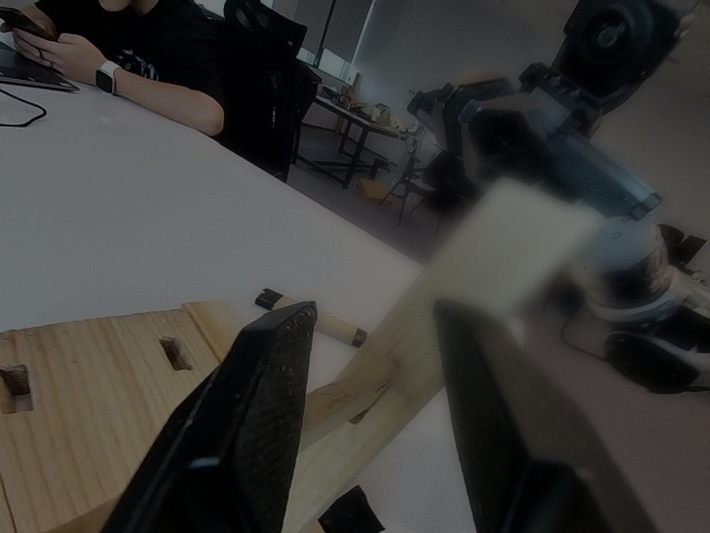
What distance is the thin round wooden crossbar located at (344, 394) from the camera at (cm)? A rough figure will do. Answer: 11 cm.
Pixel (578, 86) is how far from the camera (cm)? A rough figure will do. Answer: 19 cm.
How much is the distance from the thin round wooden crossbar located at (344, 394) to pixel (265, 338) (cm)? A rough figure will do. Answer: 5 cm.
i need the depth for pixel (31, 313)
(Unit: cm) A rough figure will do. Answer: 24 cm.
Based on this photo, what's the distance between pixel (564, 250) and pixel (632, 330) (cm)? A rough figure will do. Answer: 22 cm.
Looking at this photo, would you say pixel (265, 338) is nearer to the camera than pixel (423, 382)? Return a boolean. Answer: True
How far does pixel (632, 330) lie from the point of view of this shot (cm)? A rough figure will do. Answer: 27 cm.
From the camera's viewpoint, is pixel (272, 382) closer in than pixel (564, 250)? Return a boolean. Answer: True
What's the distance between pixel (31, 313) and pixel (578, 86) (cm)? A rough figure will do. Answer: 38 cm.
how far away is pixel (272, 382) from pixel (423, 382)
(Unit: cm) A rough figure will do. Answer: 8 cm.
